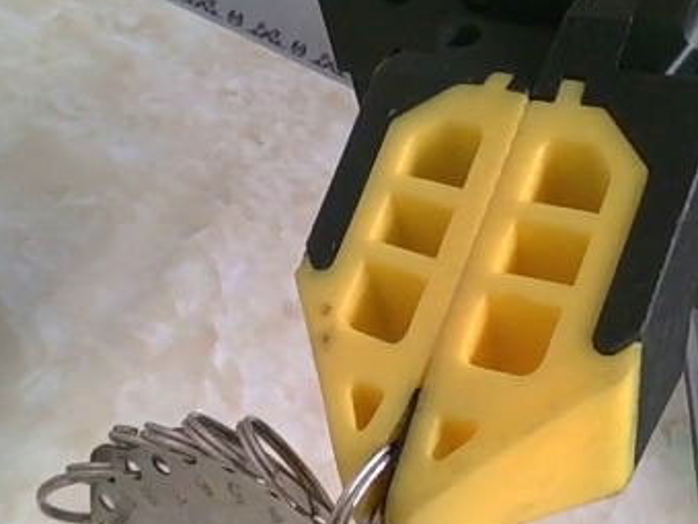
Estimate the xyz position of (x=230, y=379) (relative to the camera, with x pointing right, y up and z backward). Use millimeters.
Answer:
(-56, -56, -388)

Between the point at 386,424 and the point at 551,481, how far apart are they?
0.024 metres

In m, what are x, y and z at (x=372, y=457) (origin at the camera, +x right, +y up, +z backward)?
(0.003, -0.026, -0.105)

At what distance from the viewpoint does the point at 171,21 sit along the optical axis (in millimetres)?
603

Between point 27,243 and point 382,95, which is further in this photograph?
point 27,243

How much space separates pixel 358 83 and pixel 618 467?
0.089 meters

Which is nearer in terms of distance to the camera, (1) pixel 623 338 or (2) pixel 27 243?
(1) pixel 623 338

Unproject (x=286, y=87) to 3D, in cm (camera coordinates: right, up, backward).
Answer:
(-4.4, 12.5, -59.6)

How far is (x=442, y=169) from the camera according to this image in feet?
0.402

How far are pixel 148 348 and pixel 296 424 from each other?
0.078 m

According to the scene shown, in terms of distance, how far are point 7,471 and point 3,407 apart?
0.030m

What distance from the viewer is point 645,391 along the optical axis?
10.5 cm

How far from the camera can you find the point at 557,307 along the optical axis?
0.334ft

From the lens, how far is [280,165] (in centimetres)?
52.5

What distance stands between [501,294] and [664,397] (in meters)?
0.037

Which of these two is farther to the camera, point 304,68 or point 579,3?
point 304,68

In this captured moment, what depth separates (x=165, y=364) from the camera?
0.381 m

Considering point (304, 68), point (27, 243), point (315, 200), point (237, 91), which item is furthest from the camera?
point (304, 68)

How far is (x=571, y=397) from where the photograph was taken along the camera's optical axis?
0.097 metres

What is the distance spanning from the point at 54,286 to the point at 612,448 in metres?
0.335

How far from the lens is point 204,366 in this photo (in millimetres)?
388

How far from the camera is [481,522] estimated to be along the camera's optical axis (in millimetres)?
107

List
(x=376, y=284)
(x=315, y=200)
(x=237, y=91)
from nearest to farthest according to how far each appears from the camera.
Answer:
1. (x=376, y=284)
2. (x=315, y=200)
3. (x=237, y=91)
